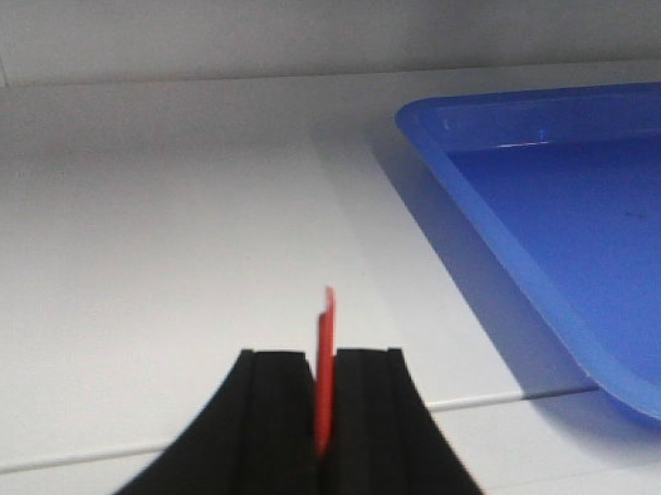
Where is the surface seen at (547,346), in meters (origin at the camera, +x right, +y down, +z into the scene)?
(0.090, 0.041, 0.260)

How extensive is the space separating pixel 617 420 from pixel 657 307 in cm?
7.4

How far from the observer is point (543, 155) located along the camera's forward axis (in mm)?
396

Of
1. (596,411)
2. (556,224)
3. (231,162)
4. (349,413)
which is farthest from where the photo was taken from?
(231,162)

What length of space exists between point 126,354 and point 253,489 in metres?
0.181

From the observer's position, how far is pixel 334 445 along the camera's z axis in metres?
0.091

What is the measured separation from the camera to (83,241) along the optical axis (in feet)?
1.021

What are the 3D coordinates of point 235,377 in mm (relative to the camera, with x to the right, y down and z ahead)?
(-16, 22, 106)

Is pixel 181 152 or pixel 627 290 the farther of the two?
pixel 181 152

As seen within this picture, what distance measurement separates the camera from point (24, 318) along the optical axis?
26.4 cm

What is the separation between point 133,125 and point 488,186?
0.243 metres

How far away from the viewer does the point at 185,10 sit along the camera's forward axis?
0.476 metres

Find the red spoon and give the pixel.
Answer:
(327,331)

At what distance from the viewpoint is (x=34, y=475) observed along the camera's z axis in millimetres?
203

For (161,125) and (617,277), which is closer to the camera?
(617,277)

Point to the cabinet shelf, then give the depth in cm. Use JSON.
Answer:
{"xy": [125, 212], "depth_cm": 33.4}

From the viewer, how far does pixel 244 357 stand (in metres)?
0.113

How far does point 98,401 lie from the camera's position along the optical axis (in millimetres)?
229

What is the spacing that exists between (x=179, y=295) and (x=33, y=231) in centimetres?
9.6
